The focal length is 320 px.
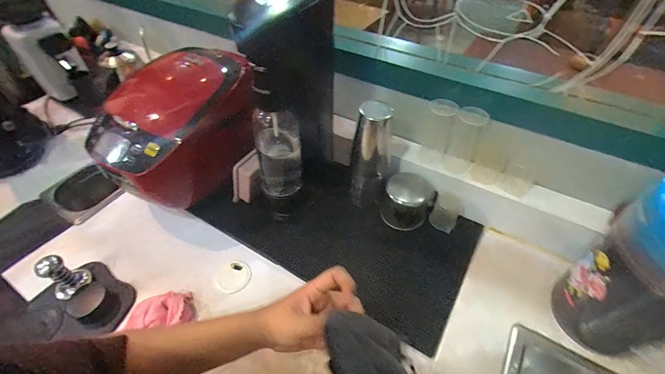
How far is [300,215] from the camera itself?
70.9cm

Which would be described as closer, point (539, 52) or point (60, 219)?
point (539, 52)

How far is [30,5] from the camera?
1.003 meters

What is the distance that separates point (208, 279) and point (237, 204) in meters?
0.175

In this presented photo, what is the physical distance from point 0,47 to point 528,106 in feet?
4.775

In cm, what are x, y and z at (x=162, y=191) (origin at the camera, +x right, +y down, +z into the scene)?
(-34.6, 0.8, 65.1)

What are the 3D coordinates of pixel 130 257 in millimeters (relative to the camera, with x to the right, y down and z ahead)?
(-416, 146, 659)

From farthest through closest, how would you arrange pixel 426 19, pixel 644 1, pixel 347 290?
pixel 426 19, pixel 644 1, pixel 347 290

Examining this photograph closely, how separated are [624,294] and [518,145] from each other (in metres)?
0.270

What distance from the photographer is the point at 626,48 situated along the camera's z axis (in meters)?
0.465

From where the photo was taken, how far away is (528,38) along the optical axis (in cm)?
51.9

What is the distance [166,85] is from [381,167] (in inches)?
21.36

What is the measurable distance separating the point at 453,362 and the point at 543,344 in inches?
5.94

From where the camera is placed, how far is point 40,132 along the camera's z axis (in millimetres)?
852

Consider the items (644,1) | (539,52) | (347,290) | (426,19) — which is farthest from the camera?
(426,19)

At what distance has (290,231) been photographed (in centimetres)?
72.2

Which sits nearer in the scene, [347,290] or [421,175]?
[347,290]

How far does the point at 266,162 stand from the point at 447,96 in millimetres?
377

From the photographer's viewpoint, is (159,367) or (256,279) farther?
(256,279)

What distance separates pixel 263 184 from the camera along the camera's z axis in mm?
657

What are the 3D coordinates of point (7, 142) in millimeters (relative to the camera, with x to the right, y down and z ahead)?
(-818, -111, 805)

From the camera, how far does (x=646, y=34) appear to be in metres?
0.444

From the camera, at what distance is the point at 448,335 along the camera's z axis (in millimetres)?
524
